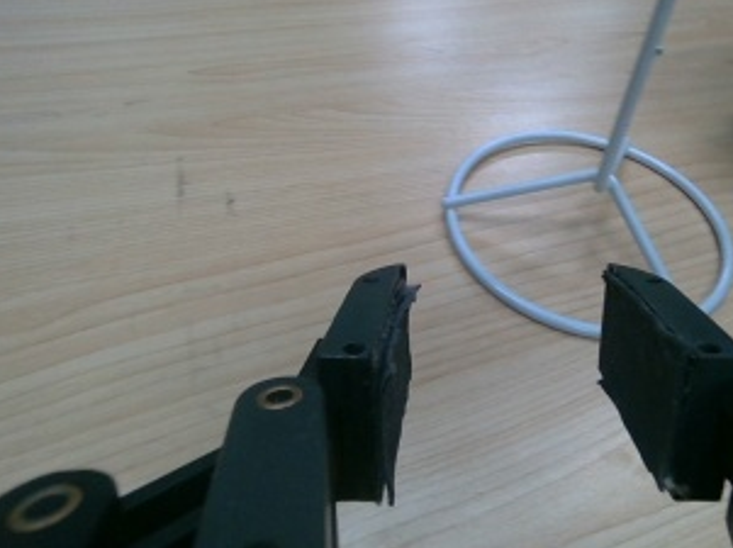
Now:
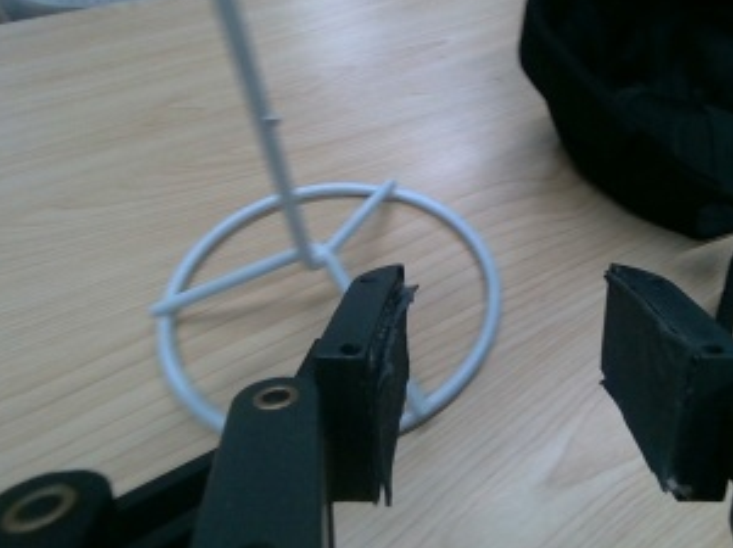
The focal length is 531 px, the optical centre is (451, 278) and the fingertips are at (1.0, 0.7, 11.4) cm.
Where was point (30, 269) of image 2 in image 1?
[325, 152]
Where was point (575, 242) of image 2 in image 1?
out of view
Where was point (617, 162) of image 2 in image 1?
out of view
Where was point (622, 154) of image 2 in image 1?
out of view
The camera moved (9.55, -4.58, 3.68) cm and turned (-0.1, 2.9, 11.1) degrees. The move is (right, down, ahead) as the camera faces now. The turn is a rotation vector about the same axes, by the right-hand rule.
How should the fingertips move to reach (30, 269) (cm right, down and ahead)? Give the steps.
In image 1: (325, 152)
Lens distortion: small
Without the rotation = (325, 152) rotated by (0.1, -2.9, -11.1) degrees = (274, 179)
Disparity in x = 274 - 30 = 244 px
Pixels from centre = 274 - 451 = -177 px
Depth = (focal length × move right - pixels from centre × move ahead) / disparity = (531 × 9.55 - (-177) × 3.68) / 244 = (5071.05 - (-651.36)) / 244 = 5722.41 / 244 = 23.5 cm
Right of the camera ≈ -18.9 cm
Down from the camera ≈ -0.4 cm
From the fingertips = (right, down, depth) - fingertips = (-18.9, -0.4, 23.5) - (1.0, 0.7, 11.4) = (-19.9, -1.1, 12.1) cm
Would closing now pinch that exact spot? no
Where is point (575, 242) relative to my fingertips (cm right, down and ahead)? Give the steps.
In image 1: out of view, so can't triangulate
Depth by eye ≈ 24.5 cm
Right of the camera = (x - centre x) × depth / focal length = (575 - 451) × 24.5 / 531 = 5.7 cm
Down from the camera = (y - centre y) × depth / focal length = (242 - 278) × 24.5 / 531 = -1.7 cm
From the fingertips = (right, down, depth) - fingertips = (5.7, -1.7, 24.5) - (1.0, 0.7, 11.4) = (4.7, -2.4, 13.1) cm
Would closing now pinch that exact spot? no
